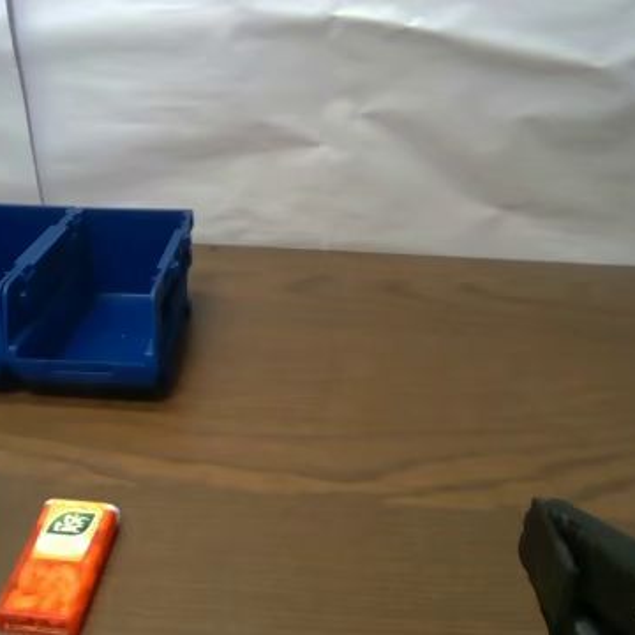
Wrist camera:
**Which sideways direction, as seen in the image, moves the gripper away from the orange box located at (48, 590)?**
right

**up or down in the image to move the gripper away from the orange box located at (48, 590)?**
up

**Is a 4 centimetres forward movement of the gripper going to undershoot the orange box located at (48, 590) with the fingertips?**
Yes.

